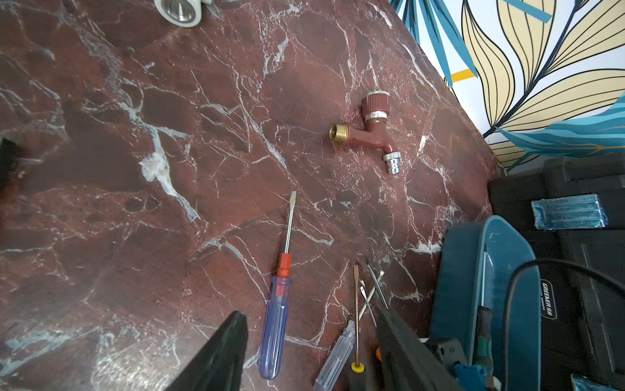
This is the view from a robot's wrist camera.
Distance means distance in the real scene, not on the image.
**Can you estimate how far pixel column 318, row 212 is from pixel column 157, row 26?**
It's about 24.3 cm.

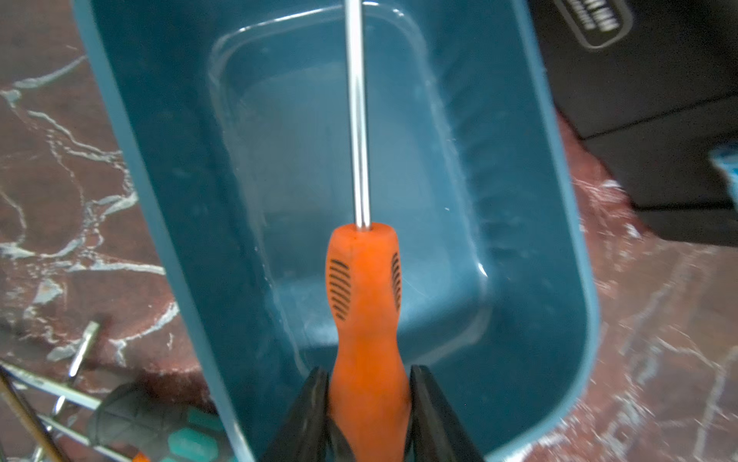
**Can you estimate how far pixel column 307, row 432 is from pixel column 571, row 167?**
It's about 23.2 cm.

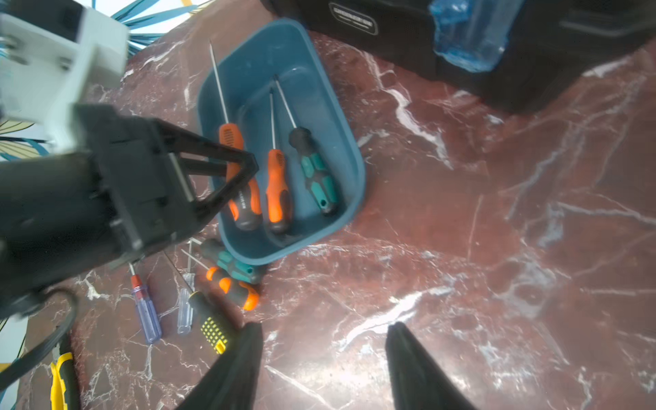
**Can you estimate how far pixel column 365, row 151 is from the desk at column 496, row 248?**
It's about 15.8 cm.

